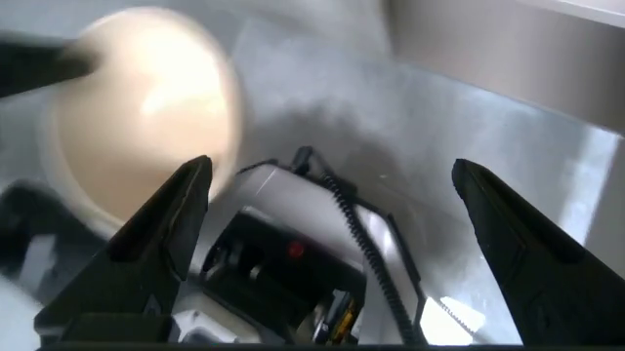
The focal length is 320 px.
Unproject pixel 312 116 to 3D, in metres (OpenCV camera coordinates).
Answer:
(-0.002, -0.141, 0.763)

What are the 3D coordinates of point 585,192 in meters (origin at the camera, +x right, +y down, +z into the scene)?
(0.461, 0.029, 0.537)

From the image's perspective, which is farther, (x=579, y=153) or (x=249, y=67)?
(x=249, y=67)

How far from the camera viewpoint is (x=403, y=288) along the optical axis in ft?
1.688

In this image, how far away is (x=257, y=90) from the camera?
0.817m

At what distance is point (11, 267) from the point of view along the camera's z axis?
57.5 centimetres

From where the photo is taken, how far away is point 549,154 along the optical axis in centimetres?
55.1

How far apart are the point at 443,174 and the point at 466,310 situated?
0.966 feet

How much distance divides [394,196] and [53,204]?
69.1 centimetres

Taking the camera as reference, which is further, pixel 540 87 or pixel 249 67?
pixel 249 67

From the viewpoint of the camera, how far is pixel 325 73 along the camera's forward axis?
29.09 inches

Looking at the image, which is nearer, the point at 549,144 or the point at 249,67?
the point at 549,144

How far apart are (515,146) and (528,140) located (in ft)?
0.075

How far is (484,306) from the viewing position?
0.656 meters

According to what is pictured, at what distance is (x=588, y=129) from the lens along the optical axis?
1.708ft

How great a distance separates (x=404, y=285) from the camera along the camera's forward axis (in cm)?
51.9

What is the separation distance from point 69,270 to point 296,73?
612 millimetres

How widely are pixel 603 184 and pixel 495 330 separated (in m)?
0.346

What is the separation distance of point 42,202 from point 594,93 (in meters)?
0.987

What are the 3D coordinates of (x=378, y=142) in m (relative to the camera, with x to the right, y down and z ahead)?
(0.143, -0.072, 0.701)

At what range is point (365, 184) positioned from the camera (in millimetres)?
724
